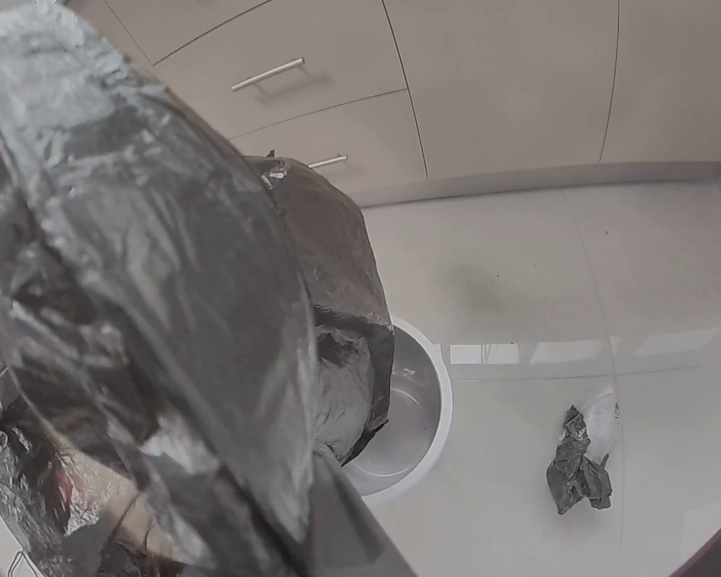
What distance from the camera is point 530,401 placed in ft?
1.705

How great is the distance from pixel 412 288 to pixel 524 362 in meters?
0.268

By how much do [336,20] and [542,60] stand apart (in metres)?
0.345

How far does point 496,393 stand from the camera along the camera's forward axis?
0.542 meters

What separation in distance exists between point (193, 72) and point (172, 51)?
0.059m

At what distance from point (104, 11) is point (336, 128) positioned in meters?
0.520

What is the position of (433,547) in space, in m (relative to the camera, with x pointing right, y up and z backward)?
(0.134, -0.405, -0.433)

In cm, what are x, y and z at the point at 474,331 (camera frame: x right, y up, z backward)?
(22.0, -8.1, -61.3)

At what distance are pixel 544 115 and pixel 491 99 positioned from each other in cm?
11.0

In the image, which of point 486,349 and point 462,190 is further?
point 462,190

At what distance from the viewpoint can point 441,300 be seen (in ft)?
2.180

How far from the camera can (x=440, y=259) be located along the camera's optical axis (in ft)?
2.349

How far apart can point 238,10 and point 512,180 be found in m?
0.679

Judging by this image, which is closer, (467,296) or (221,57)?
(221,57)

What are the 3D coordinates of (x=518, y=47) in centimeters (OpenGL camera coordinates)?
(27.4, 37.7, -42.4)

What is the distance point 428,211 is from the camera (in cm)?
79.6

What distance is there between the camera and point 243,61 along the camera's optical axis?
1.538ft

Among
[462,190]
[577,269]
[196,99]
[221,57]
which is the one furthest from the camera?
[462,190]

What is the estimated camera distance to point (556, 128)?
539 mm

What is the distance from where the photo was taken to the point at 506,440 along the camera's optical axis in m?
0.497

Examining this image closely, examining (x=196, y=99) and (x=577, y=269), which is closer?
(x=196, y=99)

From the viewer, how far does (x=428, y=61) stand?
46.6cm

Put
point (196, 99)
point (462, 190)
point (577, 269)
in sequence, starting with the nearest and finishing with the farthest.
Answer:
point (196, 99)
point (577, 269)
point (462, 190)
